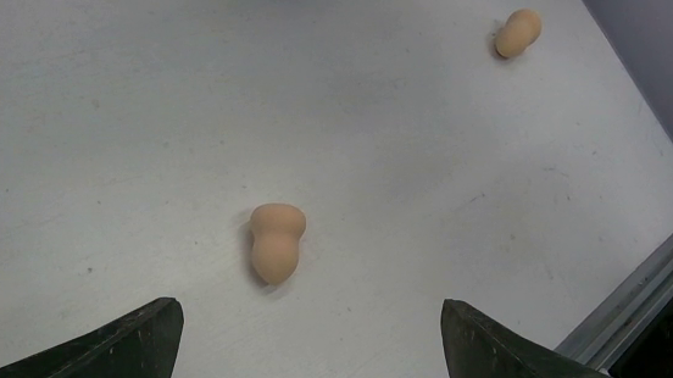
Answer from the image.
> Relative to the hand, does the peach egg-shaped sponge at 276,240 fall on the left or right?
To grasp the peach egg-shaped sponge at 276,240, the jaws have to slide left.
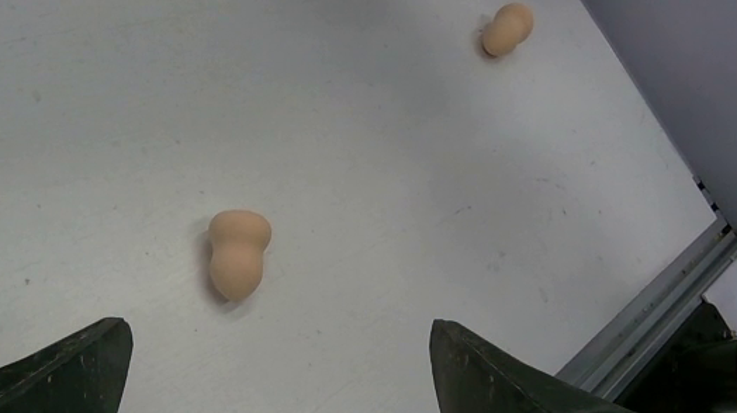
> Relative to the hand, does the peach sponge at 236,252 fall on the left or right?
To grasp the peach sponge at 236,252, the jaws have to slide left.
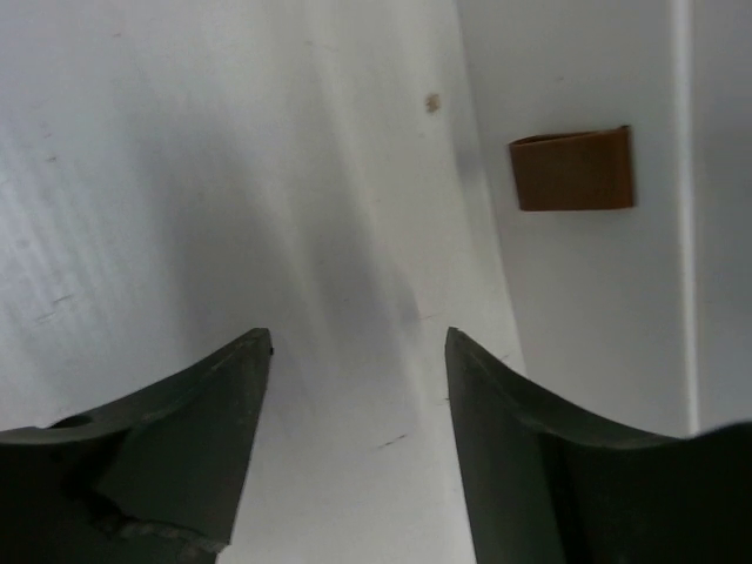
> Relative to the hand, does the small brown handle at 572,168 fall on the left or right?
To grasp the small brown handle at 572,168, the jaws have to slide right.
